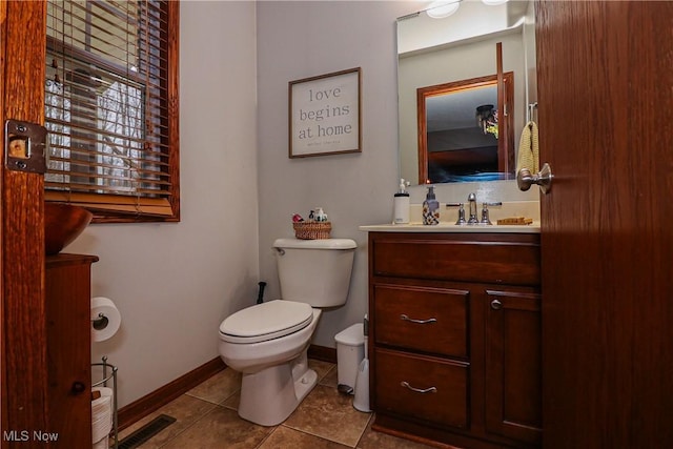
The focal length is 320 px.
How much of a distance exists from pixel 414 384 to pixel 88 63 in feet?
5.93

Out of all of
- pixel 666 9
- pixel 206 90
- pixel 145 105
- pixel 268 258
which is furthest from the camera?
pixel 268 258

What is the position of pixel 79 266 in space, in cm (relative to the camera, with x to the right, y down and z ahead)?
(-66, 11, 82)

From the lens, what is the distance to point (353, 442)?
1.27 m

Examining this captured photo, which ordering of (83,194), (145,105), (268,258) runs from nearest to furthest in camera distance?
(83,194), (145,105), (268,258)

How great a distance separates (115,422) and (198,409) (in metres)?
0.43

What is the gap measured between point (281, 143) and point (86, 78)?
1.02 meters

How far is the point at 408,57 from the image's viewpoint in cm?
173

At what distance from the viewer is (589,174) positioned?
0.57 meters

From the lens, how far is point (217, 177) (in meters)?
1.84

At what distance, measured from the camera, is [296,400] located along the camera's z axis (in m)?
1.50

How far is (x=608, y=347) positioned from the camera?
1.69 feet

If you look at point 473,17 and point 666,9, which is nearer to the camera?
point 666,9

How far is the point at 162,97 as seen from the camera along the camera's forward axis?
5.08ft

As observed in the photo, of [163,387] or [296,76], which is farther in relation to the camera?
[296,76]

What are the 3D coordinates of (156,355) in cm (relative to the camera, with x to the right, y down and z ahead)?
(-85, 62, 150)

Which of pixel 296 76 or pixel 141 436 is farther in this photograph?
pixel 296 76

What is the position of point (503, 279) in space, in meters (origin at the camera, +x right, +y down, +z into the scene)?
(0.58, 0.19, 1.11)

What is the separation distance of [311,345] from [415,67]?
1728mm

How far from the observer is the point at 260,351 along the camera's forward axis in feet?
4.09

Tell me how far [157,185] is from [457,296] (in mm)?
1450

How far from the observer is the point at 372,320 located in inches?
51.8

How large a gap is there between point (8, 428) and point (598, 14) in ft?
3.50
